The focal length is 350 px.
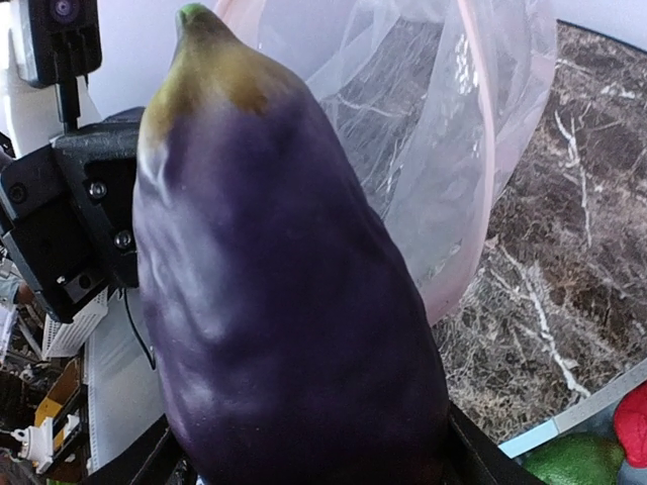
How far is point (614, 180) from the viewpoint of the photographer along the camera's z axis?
24.4 cm

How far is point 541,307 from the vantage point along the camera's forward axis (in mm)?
251

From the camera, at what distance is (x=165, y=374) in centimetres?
6.1

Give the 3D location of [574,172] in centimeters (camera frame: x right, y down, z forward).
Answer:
(26.1, -7.1, 27.4)

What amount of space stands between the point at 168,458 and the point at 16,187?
103 millimetres

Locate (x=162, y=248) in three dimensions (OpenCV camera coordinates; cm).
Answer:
(-2.7, 0.1, 5.8)

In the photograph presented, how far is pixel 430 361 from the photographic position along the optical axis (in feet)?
0.22

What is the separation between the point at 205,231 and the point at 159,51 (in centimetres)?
67.3

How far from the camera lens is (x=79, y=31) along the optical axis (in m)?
0.10

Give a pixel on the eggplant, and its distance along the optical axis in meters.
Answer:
(284, 304), 0.057 meters

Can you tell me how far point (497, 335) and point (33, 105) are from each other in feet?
1.15

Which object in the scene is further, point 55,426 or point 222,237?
point 55,426

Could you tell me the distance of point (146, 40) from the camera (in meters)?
0.52

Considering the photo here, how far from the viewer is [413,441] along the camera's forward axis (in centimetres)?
6.1

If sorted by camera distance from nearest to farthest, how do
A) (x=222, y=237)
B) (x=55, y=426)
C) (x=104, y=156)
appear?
(x=222, y=237) < (x=104, y=156) < (x=55, y=426)

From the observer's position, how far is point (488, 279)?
0.960 ft

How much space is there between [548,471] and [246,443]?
0.21m

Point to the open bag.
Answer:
[435,121]

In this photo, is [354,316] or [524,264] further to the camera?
[524,264]
